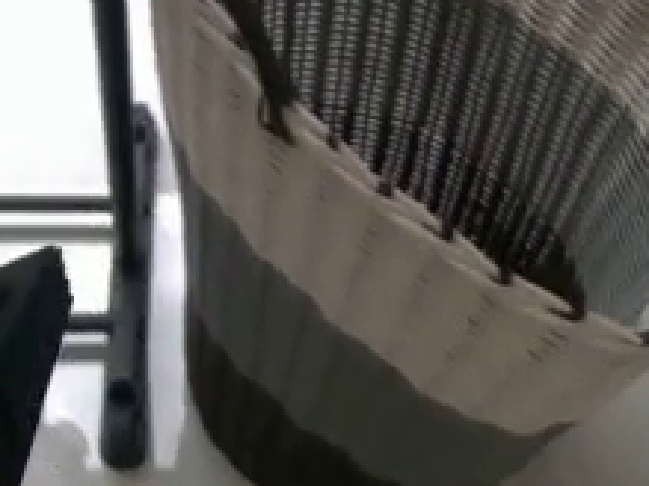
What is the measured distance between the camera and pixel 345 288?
1.740 ft

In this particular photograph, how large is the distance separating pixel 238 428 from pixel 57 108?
47.8cm

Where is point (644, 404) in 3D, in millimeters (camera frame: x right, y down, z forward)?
(317, 160, 931)

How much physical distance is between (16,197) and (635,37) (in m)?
0.594

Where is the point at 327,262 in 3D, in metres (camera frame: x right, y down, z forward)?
(0.002, 0.011, 0.527)

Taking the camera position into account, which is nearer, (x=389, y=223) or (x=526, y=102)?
(x=389, y=223)

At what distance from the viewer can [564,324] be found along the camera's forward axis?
43.4 centimetres

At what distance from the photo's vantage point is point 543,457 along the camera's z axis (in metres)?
0.882

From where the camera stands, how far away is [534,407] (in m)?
0.521

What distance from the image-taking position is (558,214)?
31.87 inches

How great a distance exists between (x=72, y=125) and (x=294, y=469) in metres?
0.498

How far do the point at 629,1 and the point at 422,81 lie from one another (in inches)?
8.75

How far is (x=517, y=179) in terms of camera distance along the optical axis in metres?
0.833

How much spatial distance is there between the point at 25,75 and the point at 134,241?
1.090ft

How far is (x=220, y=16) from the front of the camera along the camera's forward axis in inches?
19.34

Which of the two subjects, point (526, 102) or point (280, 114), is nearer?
point (280, 114)

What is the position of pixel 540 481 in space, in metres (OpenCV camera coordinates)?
(0.199, 0.219, 0.865)

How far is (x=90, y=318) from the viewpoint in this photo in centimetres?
87.7

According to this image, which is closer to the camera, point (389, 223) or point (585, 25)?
point (389, 223)

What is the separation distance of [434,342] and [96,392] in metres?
0.448

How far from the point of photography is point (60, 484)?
81.0 cm
